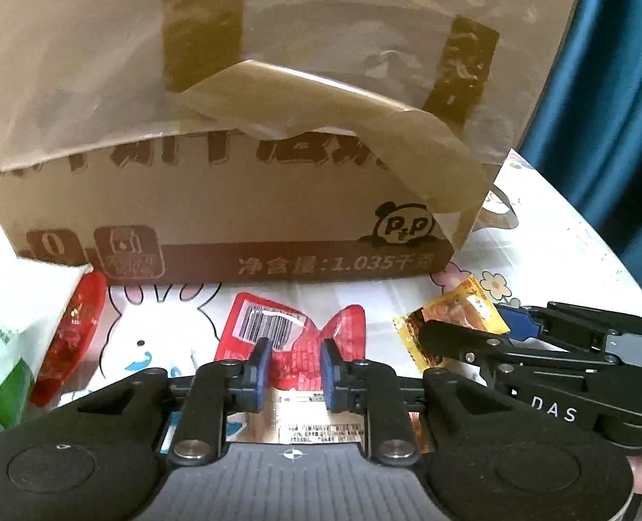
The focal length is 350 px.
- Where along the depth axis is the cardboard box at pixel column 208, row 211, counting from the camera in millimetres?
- 162 millimeters from the camera.
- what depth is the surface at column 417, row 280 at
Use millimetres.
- Roughly 245 millimeters.
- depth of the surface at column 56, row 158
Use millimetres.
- I'd estimate 118 millimeters.
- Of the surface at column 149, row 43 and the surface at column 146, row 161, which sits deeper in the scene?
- The surface at column 146, row 161, I'd say.
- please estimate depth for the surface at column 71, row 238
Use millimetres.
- Roughly 152 millimeters from the viewpoint.
